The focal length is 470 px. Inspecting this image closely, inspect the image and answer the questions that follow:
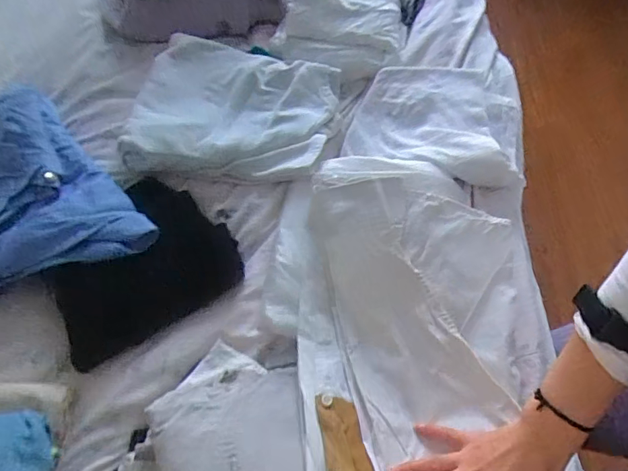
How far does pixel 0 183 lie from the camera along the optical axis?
62.6 cm

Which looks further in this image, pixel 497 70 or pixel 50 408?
pixel 497 70

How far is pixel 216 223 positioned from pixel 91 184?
0.178 metres

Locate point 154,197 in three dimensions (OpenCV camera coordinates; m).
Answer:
(-0.228, -0.054, 0.666)

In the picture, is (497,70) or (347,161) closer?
(347,161)

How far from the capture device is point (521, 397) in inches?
19.91

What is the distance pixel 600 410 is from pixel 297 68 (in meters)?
0.619

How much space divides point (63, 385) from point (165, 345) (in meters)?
0.122

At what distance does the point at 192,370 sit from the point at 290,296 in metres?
0.147

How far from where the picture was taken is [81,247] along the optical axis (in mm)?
590

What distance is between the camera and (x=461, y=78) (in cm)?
74.2

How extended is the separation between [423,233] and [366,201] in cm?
8.3

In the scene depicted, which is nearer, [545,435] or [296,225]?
[545,435]

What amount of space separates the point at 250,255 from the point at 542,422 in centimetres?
39.7

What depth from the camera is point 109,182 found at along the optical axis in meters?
0.671

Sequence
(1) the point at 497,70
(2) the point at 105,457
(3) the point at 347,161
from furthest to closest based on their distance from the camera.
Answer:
(1) the point at 497,70, (3) the point at 347,161, (2) the point at 105,457

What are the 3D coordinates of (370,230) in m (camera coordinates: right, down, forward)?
(0.071, -0.006, 0.586)

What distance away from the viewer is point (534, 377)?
525mm

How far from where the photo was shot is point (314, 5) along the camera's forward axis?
813mm

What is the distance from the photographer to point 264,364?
57.2cm

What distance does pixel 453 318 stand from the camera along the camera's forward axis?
55.0 cm

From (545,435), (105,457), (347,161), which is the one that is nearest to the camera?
(545,435)

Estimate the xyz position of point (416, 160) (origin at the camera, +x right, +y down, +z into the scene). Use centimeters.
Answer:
(14.7, -10.7, 66.2)
